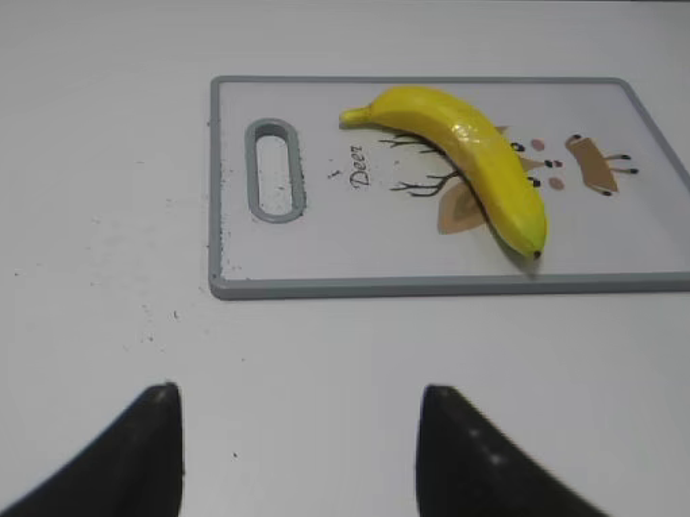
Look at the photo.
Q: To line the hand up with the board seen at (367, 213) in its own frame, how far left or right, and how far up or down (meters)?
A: 0.052 right / 0.060 down
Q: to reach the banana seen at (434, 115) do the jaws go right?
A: Yes
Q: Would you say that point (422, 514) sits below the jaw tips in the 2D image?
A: Yes
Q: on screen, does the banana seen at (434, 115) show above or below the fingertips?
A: Above
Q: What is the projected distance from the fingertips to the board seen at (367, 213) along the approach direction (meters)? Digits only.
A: 0.346
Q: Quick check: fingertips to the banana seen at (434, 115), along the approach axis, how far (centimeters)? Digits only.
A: 39.9
